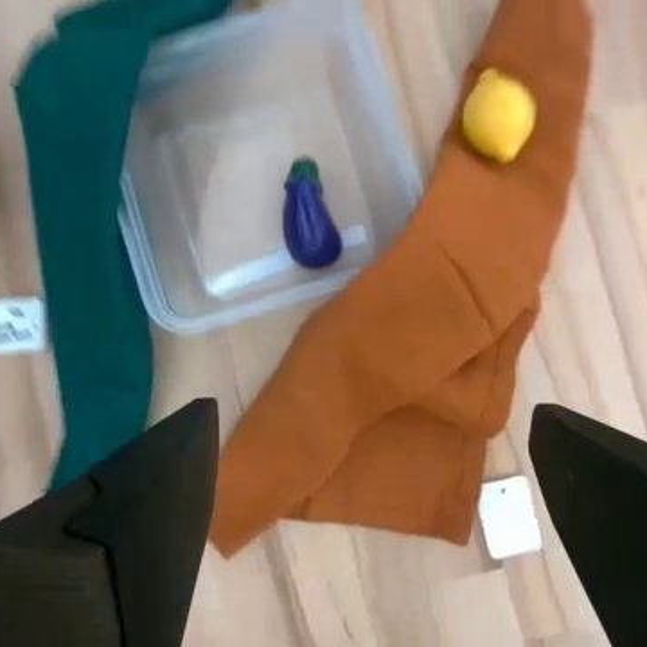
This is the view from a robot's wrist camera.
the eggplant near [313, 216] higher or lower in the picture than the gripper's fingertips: higher
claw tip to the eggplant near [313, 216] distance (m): 0.27
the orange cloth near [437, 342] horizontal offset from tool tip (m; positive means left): -0.06
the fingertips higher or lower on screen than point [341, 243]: lower
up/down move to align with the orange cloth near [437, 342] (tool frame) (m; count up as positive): -0.07
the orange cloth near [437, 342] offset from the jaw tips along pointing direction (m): 0.22
